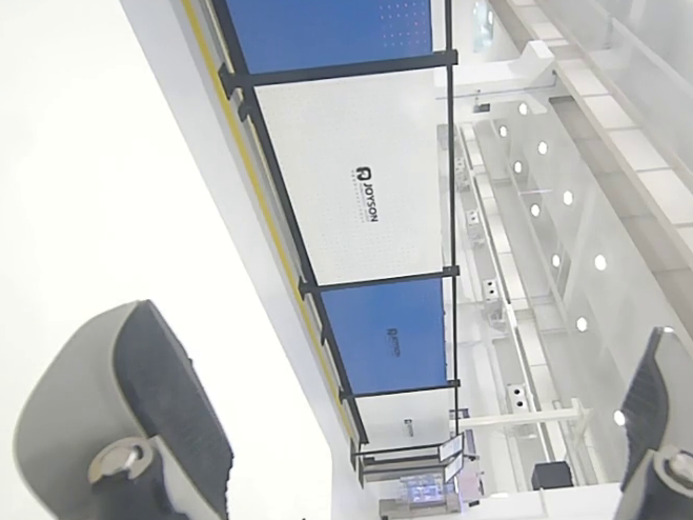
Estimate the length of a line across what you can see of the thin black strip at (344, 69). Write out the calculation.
Actual size ≈ 93.4 cm
Edge pixels: (235, 83), (457, 56)
Size in the image = sqrt((457 - 235)^2 + (83 - 56)^2) = 224 px
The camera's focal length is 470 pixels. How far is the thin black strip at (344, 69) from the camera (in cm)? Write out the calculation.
Distance = focal length * actual size / size in the image = 470 * 93.4 / 224 = 196.0 cm
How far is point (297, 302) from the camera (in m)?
2.686
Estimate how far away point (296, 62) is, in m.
2.069
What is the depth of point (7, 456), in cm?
23.3
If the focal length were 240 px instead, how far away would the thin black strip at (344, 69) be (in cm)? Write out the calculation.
Distance = focal length * actual size / size in the image = 240 * 93.4 / 224 = 100.1 cm
